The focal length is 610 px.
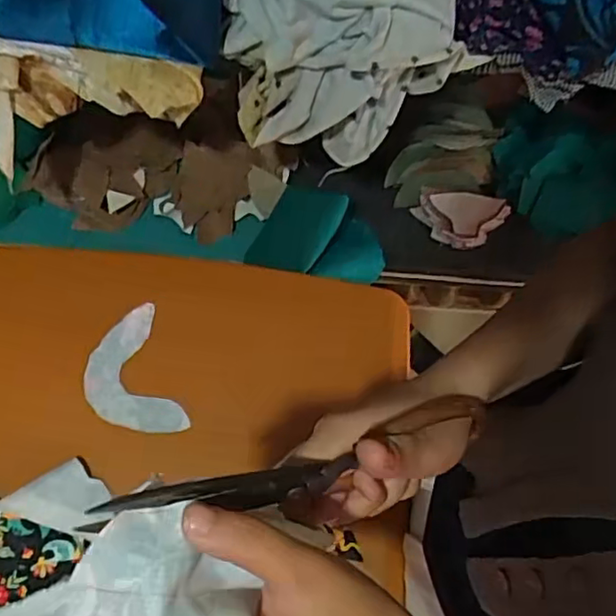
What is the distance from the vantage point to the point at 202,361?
0.590 m

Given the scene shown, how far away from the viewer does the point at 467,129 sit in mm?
764

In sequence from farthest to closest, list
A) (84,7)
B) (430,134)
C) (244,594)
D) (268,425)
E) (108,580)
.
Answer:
1. (430,134)
2. (268,425)
3. (84,7)
4. (244,594)
5. (108,580)

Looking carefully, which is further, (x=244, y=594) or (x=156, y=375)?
(x=156, y=375)

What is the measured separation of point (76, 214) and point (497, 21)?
1.723ft

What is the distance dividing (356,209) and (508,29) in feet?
0.949

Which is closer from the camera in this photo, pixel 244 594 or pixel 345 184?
pixel 244 594

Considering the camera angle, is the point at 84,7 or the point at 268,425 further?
the point at 268,425

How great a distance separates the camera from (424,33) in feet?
1.604

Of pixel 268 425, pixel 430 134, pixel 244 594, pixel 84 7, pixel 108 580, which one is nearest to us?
pixel 108 580

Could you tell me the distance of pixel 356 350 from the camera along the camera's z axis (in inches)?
23.08

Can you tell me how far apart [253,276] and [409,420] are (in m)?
0.385

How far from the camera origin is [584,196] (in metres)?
0.766

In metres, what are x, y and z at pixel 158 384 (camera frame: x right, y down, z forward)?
(-0.145, 0.075, 0.583)

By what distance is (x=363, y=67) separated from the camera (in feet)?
1.602

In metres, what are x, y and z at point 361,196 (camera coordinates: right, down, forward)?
(0.067, -0.141, 0.787)

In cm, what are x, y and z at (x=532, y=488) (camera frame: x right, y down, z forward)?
(11.4, 9.1, 30.3)

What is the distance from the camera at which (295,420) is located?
1.861ft

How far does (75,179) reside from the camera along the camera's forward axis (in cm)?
74.4

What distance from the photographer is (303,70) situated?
1.717 feet

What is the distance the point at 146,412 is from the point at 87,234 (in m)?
0.293

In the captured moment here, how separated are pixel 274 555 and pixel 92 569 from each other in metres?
0.067

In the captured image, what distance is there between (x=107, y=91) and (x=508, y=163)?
48.7 cm
